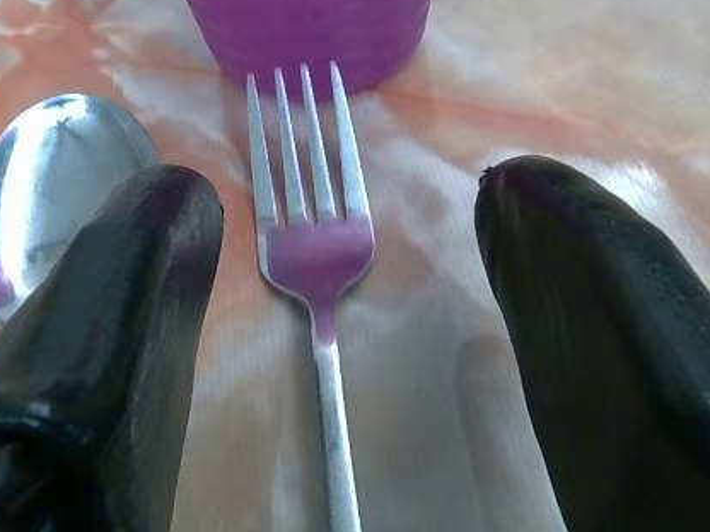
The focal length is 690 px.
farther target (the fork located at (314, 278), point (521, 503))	The fork located at (314, 278)
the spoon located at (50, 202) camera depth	128 mm
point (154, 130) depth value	163 mm
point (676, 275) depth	67 mm
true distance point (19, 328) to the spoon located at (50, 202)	73 mm
